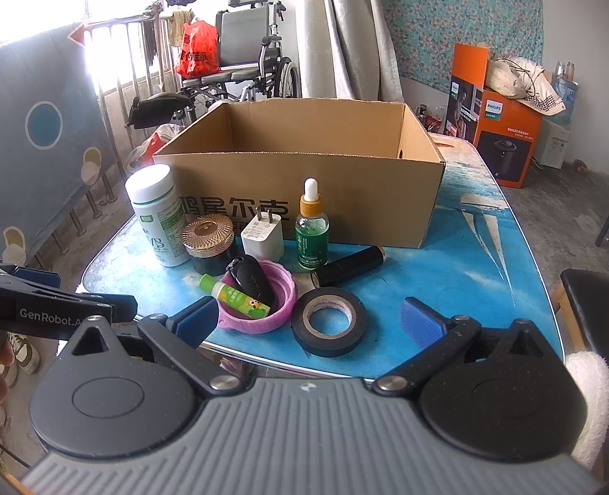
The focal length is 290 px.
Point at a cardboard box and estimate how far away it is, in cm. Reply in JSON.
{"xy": [377, 169], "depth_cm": 26.4}
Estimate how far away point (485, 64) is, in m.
0.985
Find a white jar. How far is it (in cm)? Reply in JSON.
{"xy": [151, 189], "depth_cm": 25.0}
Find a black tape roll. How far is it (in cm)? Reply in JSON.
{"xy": [328, 346], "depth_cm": 22.6}
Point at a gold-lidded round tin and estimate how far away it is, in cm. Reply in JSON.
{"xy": [208, 238], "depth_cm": 28.4}
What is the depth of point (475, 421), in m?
0.039
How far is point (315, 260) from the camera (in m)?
0.299
